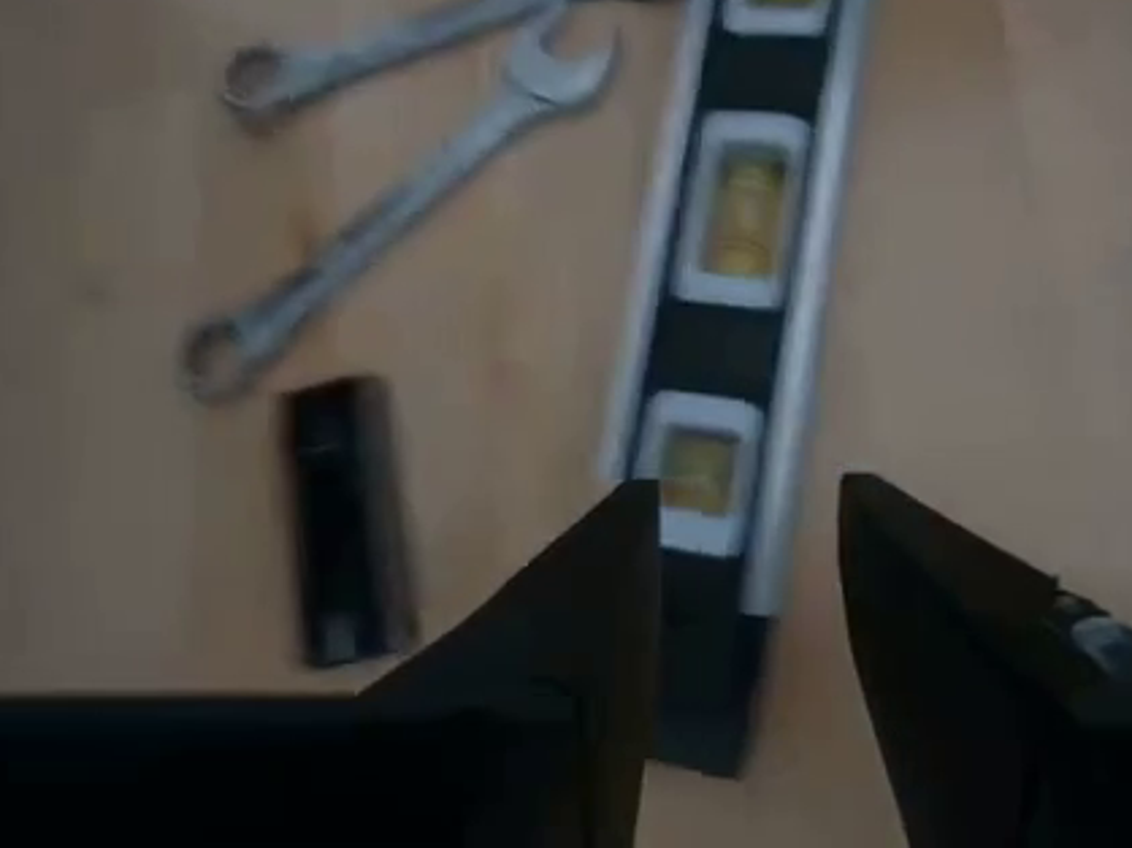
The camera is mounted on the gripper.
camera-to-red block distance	not found
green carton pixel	no green carton in this image
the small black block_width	2.6 centimeters
